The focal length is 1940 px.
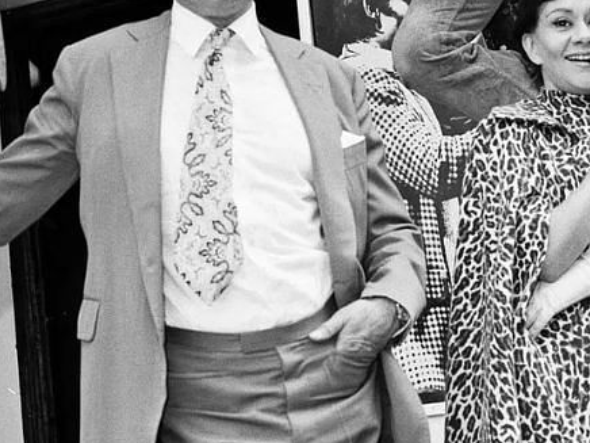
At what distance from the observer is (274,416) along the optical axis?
3451mm

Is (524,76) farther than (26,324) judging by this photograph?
No

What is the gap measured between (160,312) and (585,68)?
1009 millimetres

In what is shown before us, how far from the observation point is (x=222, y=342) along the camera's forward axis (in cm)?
351

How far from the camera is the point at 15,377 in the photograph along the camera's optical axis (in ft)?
29.2

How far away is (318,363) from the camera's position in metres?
3.49

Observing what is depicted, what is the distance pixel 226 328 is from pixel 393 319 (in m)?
0.30

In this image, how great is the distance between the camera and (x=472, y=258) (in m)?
3.85

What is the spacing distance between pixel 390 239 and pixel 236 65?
0.44 metres

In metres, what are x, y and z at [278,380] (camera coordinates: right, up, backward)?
(-0.03, -0.28, -3.48)

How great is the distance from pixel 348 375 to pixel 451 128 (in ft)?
8.33

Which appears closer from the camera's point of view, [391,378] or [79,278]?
[391,378]

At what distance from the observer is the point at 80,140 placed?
11.8 feet

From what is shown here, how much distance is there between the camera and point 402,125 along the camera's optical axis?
6.72 meters

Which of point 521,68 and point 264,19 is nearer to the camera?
point 521,68

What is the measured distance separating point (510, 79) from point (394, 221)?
1.56 ft

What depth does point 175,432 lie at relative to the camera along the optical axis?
11.5ft

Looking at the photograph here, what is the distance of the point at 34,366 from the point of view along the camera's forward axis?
29.5ft

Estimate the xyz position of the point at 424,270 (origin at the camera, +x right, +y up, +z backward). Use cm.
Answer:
(24, -9, -369)

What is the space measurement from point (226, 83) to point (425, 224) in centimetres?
311

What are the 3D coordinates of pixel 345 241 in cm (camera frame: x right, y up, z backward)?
(9, -4, -357)
